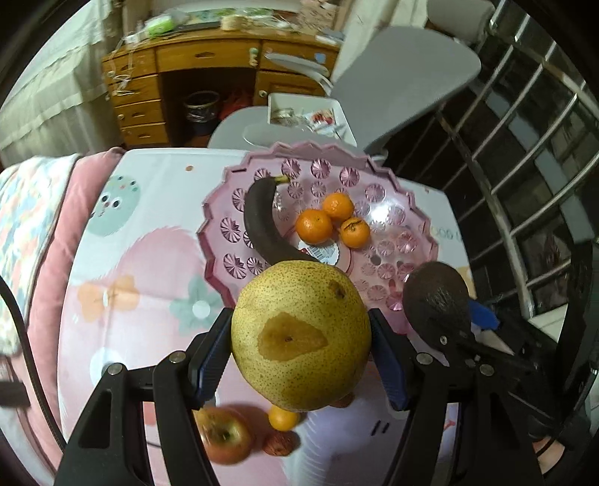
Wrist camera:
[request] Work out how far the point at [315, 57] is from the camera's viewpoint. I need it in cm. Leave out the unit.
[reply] 69.5
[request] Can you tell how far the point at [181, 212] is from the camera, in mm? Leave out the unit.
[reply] 282
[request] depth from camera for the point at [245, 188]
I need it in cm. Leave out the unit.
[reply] 26.0
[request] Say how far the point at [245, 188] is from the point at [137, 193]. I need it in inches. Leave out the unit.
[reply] 7.3
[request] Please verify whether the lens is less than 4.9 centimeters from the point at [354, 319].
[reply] no
